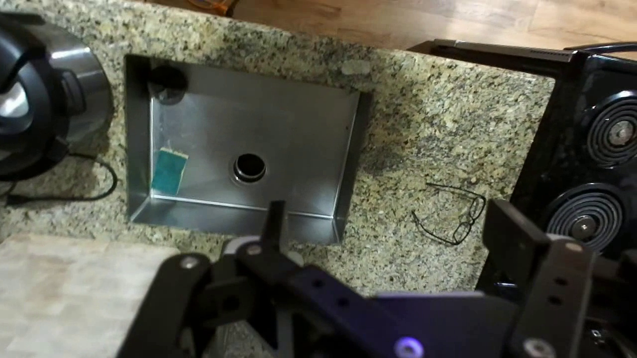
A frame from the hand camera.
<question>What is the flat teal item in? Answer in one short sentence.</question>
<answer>It is in the metal sink.</answer>
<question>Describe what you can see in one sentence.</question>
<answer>A speckled granite-look kitchen counter seen from above, with a metal sink, a black and silver appliance, a pair of glasses and part of a black coil stove, and your dark gripper in the foreground.</answer>
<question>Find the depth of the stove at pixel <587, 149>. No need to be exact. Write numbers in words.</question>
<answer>Thirty-three inches.</answer>
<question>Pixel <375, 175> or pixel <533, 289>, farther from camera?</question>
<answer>Pixel <375, 175>.</answer>
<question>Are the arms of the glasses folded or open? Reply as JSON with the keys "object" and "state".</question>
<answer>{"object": "glasses", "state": "open"}</answer>
